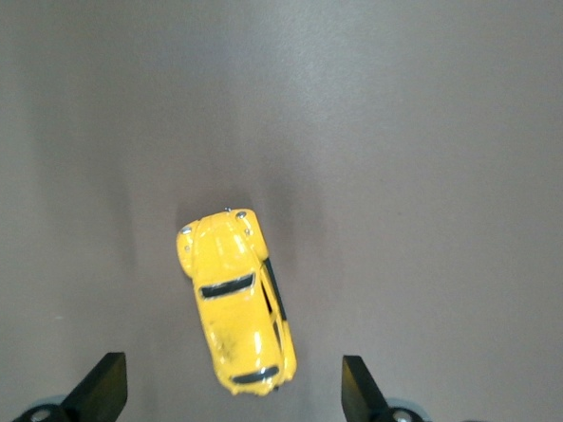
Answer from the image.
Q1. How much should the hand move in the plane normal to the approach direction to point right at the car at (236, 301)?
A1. 0.002 m left / 0.020 m up.

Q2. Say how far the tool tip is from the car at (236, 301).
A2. Approx. 0.033 m.

